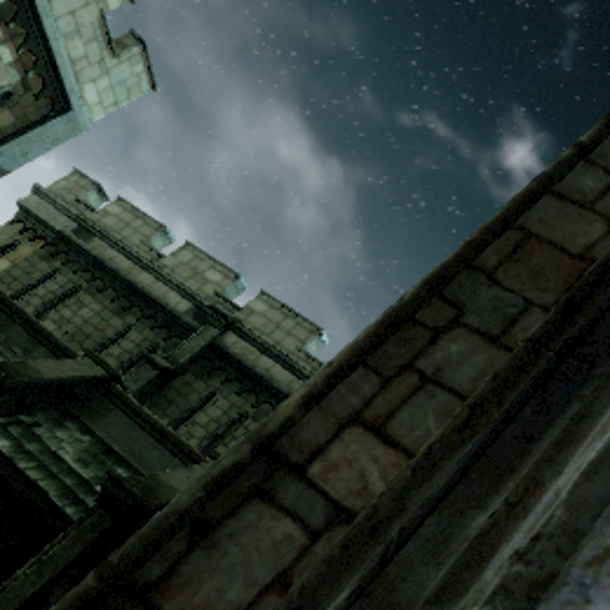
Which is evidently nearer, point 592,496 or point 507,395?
point 592,496

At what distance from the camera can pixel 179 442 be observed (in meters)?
13.3

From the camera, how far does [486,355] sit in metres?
3.02

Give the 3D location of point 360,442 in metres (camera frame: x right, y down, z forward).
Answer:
(0.22, 0.52, 2.79)

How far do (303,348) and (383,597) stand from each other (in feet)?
58.4

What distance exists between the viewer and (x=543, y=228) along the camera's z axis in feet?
11.6

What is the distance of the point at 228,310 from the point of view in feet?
64.4

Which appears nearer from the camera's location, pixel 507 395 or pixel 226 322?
pixel 507 395

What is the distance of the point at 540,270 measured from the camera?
10.9ft

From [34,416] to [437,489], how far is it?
13.4 meters

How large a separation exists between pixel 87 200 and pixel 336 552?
77.8 feet

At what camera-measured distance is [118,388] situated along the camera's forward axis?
46.7 feet

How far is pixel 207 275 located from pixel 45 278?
450cm

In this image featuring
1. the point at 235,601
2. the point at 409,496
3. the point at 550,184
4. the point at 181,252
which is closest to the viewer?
the point at 409,496

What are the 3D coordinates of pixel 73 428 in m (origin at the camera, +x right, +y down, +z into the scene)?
(-3.96, 2.20, 13.48)

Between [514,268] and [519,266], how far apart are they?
0.03m

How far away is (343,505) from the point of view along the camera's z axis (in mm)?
2620

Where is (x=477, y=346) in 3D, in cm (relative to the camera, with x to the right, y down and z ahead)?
(73, 18, 307)

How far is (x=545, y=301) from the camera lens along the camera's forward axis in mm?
3203

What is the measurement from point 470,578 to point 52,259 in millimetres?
22189

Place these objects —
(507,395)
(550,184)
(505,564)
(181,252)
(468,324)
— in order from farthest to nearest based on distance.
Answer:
(181,252) > (550,184) > (468,324) > (507,395) > (505,564)

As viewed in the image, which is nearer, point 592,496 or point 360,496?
point 592,496

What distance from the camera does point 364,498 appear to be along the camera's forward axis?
2627 mm
